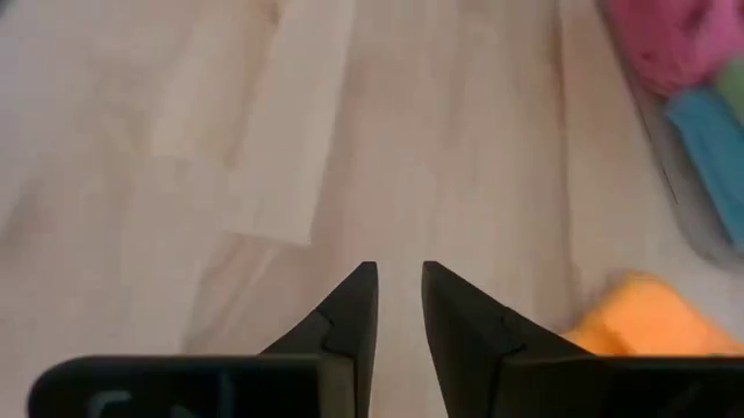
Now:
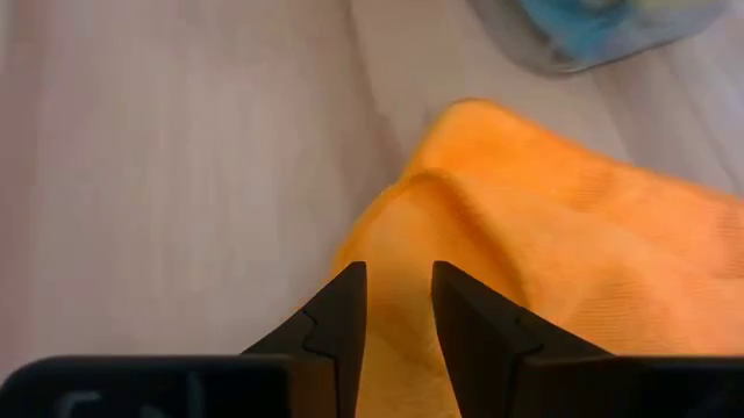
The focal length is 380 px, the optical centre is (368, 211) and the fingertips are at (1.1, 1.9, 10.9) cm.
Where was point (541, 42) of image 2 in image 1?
[727, 243]
